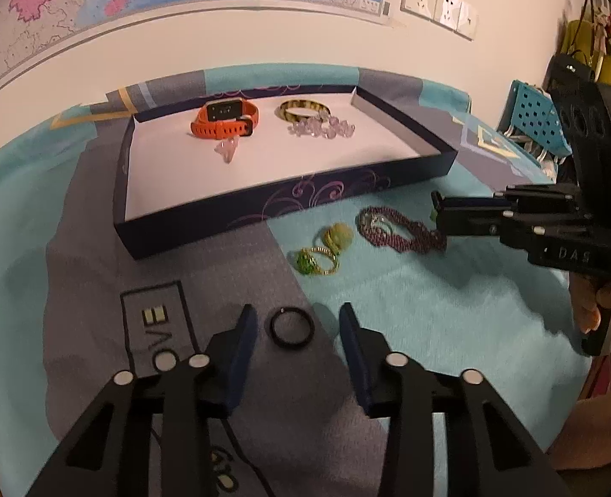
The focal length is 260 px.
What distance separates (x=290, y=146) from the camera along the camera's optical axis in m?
0.233

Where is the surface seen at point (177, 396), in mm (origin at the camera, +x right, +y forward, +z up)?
(-35, 58, -41)

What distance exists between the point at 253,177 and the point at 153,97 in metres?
0.227

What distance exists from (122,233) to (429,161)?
241 millimetres

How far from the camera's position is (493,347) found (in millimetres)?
127

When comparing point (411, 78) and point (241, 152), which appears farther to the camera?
point (411, 78)

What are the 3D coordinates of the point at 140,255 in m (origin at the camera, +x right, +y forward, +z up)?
(-0.100, 0.136, -0.004)

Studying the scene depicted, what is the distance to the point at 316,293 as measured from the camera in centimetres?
14.2

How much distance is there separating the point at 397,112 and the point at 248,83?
20.8 cm

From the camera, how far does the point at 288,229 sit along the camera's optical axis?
0.169m

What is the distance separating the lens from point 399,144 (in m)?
0.270

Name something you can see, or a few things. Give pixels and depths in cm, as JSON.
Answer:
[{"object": "navy tray", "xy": [252, 209], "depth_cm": 15.6}, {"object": "teal cloth", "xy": [444, 311], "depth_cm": 14.2}]

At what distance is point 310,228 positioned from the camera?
172 millimetres

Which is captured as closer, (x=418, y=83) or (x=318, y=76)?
(x=318, y=76)

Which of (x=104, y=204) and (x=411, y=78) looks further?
(x=411, y=78)

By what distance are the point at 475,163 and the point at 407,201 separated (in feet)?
0.579

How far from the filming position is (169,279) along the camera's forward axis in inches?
5.26

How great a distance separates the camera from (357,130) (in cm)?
27.6
